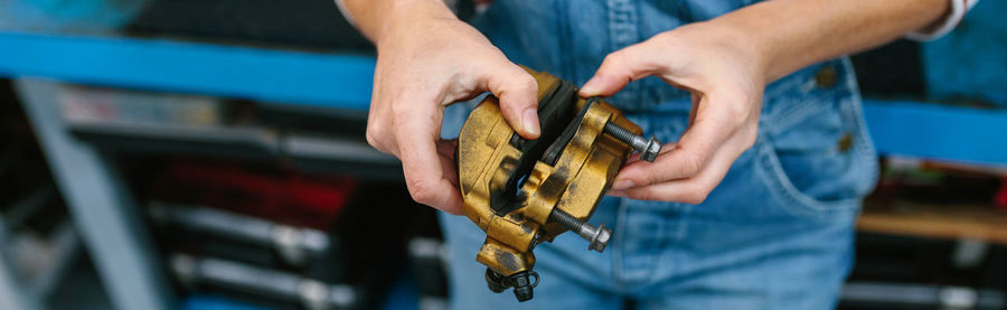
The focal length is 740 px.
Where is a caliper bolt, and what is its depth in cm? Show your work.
Position in the image: (636, 141)
Edges: (605, 125), (659, 152)
Size in the image = √((659 - 605)² + (152 - 125)²) = 60 px
Actual size ≈ 3.2 cm
Distance from the camera = focal length × actual size / size in the image = 740 × 3.2 / 60 = 39.5 cm
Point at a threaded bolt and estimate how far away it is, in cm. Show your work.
Position in the image: (583, 229)
Edges: (551, 213), (608, 243)
Size in the image = √((608 - 551)² + (243 - 213)²) = 64 px
Actual size ≈ 3.4 cm
Distance from the camera = focal length × actual size / size in the image = 740 × 3.4 / 64 = 39.3 cm
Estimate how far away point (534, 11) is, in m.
0.49
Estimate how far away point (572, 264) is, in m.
0.56
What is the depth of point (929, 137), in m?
0.58
